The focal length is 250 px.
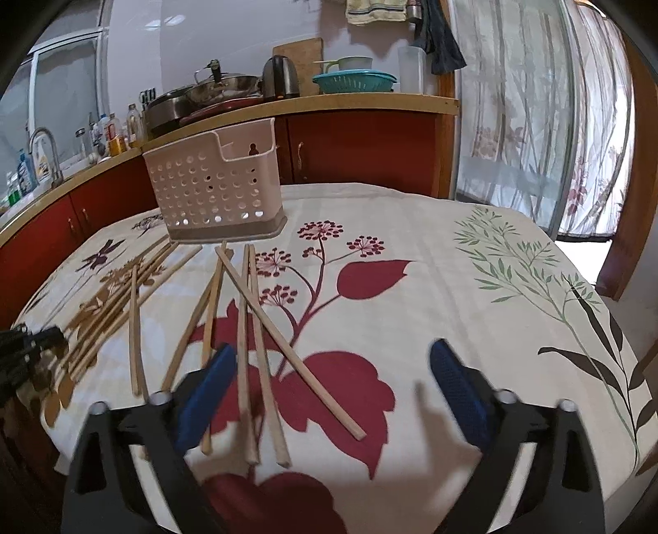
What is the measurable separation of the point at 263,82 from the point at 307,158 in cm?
51.2

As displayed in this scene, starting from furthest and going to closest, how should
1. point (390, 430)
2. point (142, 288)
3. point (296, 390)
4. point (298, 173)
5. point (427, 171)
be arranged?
1. point (298, 173)
2. point (427, 171)
3. point (142, 288)
4. point (296, 390)
5. point (390, 430)

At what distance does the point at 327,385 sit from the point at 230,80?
3.408 feet

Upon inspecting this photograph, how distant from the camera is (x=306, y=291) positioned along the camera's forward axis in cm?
22.3

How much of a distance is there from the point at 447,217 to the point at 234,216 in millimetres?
290

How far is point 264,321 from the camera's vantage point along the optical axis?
0.627 feet

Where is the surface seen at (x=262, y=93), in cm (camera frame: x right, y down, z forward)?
(-29.4, -78.0, 83.0)

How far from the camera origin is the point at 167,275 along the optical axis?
0.257 m

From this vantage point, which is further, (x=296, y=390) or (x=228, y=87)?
(x=228, y=87)

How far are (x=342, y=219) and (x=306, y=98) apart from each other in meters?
0.372

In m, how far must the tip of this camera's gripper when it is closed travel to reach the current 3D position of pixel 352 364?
0.039

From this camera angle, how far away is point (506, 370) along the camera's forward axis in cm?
13.8

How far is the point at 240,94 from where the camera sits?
2.506 feet

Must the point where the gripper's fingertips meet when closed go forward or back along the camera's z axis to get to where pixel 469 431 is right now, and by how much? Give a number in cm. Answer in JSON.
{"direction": "back", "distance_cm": 6.1}

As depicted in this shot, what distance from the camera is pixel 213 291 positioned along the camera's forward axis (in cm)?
22.4

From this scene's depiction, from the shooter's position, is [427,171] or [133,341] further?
[427,171]

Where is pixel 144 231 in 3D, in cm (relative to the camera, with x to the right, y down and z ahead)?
(-35.7, -8.8, 38.0)

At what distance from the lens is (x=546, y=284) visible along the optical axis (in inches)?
8.00

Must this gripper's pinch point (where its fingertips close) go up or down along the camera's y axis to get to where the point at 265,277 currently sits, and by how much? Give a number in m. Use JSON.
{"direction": "up", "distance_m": 0.036}

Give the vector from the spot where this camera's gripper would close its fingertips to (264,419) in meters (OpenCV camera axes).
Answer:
(-0.041, 0.048, 0.000)

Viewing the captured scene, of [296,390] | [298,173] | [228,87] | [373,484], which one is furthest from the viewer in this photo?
[228,87]

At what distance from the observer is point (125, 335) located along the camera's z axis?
0.590ft

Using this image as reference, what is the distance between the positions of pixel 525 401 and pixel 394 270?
167 mm

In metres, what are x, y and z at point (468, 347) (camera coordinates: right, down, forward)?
(0.099, 0.051, 0.159)

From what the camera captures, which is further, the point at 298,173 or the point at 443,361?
the point at 298,173

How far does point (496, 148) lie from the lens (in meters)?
0.954

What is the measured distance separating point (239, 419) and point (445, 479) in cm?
12.4
